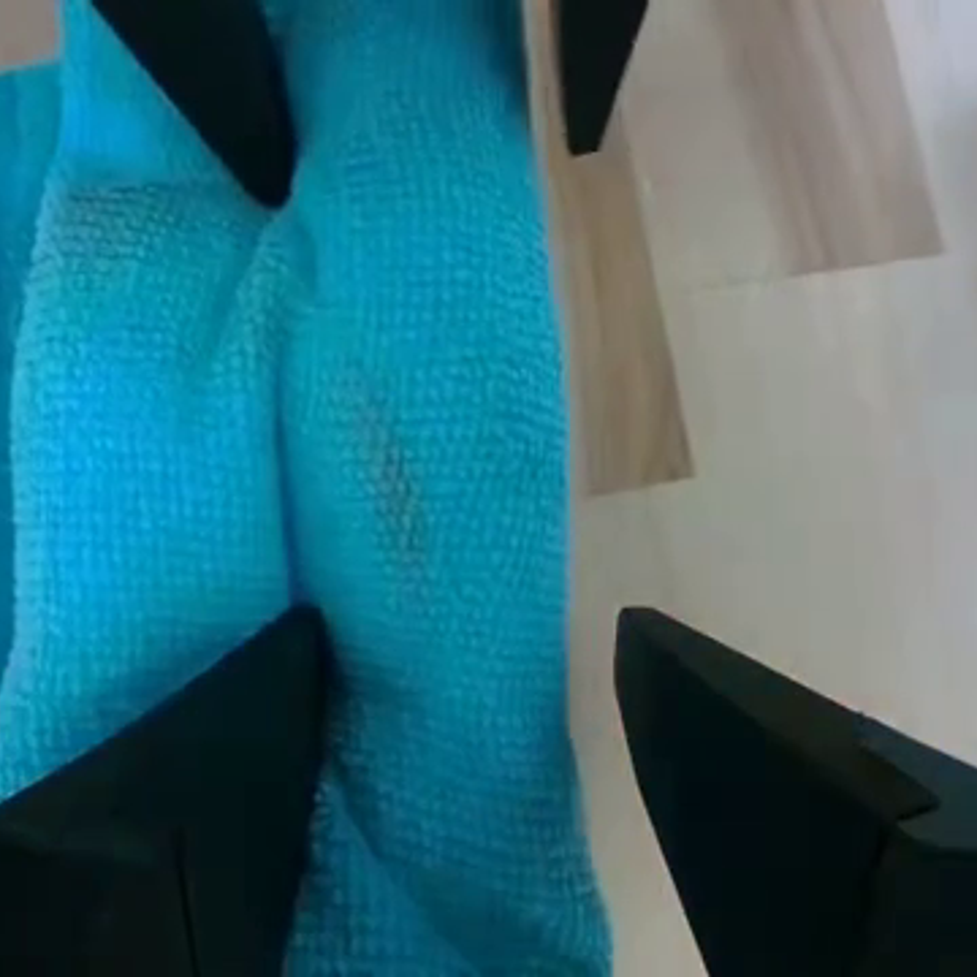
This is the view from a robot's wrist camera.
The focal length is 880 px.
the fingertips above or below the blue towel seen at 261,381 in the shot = below
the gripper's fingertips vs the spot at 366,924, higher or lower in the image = higher
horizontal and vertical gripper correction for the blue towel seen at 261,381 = 2 cm left, then 3 cm up
